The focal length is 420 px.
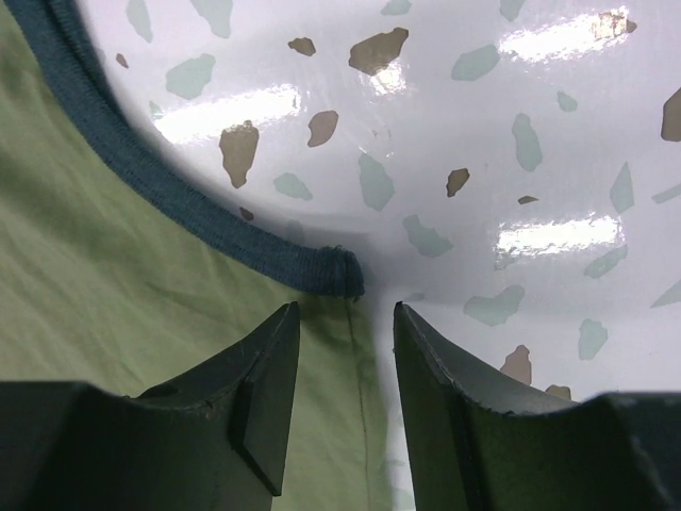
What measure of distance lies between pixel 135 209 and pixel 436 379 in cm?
13.9

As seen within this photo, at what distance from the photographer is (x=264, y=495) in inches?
3.59

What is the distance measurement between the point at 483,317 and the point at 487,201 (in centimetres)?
4.5

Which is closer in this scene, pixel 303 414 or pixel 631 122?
pixel 631 122

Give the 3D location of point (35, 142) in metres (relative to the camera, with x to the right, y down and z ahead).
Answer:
(-0.124, -0.048, 0.164)

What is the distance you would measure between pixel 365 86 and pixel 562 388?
133mm

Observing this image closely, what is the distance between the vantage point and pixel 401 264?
0.505 feet

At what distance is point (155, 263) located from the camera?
0.567 ft

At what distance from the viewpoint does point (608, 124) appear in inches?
4.84

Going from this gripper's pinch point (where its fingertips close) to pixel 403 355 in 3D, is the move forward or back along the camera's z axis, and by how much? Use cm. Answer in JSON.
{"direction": "back", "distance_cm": 3.0}

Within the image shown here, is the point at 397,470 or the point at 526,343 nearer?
the point at 526,343

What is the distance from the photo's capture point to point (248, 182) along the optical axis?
0.503 ft

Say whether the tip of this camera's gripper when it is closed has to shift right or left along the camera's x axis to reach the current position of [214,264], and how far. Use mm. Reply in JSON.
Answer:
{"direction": "left", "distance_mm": 52}

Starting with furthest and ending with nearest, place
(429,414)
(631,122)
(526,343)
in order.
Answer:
(526,343), (631,122), (429,414)

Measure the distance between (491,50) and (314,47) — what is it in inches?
2.11

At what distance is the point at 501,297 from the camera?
0.497 feet

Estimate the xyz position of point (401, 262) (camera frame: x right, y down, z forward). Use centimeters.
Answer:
(1.9, 0.0, 15.4)

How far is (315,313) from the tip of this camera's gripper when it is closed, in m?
0.02

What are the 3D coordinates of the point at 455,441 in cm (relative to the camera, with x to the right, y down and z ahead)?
(1.6, 2.7, 6.2)

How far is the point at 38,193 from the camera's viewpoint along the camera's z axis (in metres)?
0.17

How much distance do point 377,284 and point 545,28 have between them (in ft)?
0.32

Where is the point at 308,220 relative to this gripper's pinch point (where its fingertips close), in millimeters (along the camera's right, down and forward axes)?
(-14, -33, 5)

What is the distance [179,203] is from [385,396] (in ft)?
0.38

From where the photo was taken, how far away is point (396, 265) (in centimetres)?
15.5

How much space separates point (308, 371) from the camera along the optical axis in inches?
7.11

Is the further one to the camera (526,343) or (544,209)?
(526,343)

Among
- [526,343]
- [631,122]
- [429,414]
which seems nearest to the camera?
[429,414]
